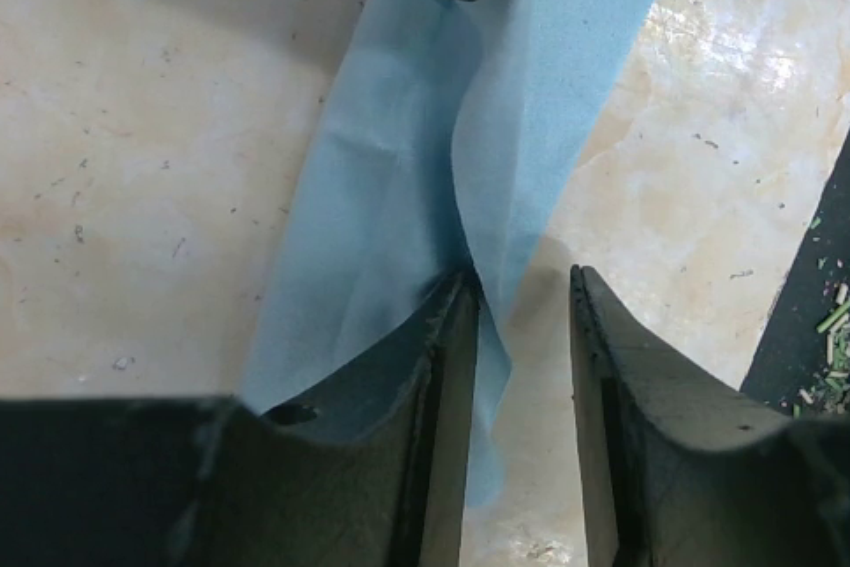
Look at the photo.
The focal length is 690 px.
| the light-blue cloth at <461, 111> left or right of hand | left |
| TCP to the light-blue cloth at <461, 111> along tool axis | 2.6 cm |
